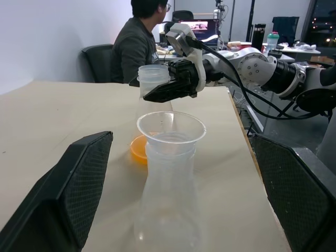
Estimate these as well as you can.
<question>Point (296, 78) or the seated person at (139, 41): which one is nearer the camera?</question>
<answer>Point (296, 78) is the nearer one.</answer>
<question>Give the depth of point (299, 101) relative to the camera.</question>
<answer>Estimated at 35.7 centimeters.</answer>
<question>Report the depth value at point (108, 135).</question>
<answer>Maybe 9.8 centimeters.</answer>
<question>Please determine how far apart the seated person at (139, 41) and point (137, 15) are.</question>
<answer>Best guess: 13.4 centimeters.</answer>
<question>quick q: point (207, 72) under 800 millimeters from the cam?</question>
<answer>yes</answer>
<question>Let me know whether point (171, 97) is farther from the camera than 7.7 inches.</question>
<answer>yes</answer>
